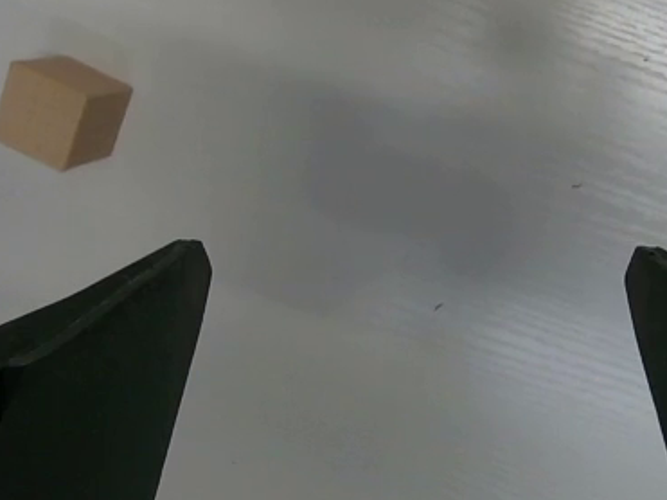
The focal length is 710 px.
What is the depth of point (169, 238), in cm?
27.2
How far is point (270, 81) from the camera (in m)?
0.254
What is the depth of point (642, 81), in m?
0.236
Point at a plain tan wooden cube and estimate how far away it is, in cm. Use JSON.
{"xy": [62, 110], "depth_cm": 23.7}
